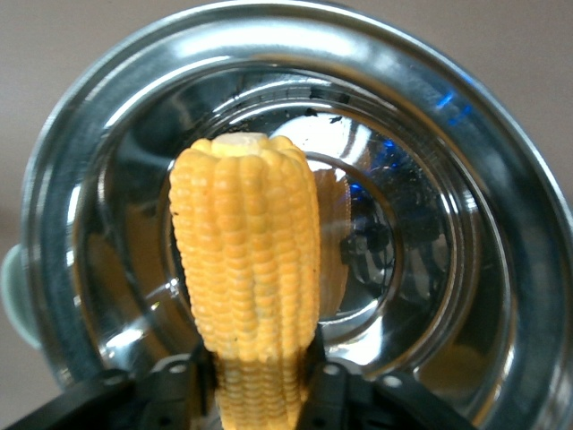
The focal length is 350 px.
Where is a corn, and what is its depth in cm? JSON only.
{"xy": [243, 206], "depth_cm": 10.4}
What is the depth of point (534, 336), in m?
0.15
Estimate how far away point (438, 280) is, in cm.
19.9
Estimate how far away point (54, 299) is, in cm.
18.4
